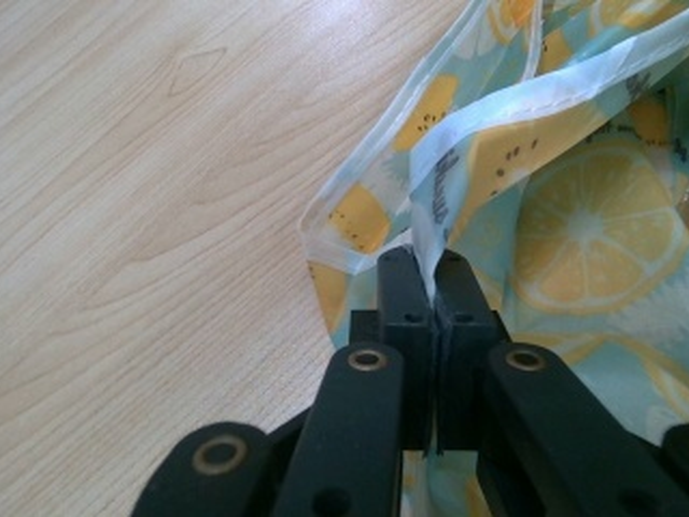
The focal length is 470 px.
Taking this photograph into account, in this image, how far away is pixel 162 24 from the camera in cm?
21.4

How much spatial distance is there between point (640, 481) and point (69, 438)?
0.520 ft

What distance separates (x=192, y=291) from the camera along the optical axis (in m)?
0.16

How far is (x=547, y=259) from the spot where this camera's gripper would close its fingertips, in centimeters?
4.8

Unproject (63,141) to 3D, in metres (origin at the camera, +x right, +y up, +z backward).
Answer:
(-0.117, 0.049, -0.199)

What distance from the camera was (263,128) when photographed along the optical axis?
18.0cm

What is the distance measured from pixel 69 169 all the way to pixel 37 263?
4.1 cm

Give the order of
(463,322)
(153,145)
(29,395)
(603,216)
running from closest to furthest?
(463,322) → (603,216) → (29,395) → (153,145)

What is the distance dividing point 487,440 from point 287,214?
10.8 centimetres

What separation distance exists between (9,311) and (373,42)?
0.555 feet

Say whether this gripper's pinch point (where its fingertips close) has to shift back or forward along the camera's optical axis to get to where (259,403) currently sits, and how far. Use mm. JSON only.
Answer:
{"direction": "forward", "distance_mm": 29}

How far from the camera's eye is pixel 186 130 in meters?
0.19

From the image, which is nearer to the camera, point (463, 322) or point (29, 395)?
point (463, 322)

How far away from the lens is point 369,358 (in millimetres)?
75

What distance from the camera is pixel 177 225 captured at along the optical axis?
171 millimetres

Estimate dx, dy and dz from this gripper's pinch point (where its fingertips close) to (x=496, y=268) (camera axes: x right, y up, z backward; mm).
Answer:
(27, 4, -20)

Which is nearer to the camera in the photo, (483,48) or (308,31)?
(483,48)

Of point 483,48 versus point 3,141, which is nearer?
point 483,48

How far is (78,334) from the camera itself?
0.16 meters

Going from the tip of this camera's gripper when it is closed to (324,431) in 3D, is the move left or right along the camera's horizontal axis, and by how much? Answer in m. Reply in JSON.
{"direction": "left", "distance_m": 0.019}

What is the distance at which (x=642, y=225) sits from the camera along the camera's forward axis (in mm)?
120

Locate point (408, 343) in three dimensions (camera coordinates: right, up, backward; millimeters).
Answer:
(11, -15, -79)

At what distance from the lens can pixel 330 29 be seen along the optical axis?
19.3 centimetres

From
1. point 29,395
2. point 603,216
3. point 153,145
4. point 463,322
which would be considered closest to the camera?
point 463,322

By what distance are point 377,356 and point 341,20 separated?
16.6 centimetres

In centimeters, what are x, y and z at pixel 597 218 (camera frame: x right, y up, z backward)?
(7.1, 1.1, -12.7)

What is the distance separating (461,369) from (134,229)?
0.459 ft
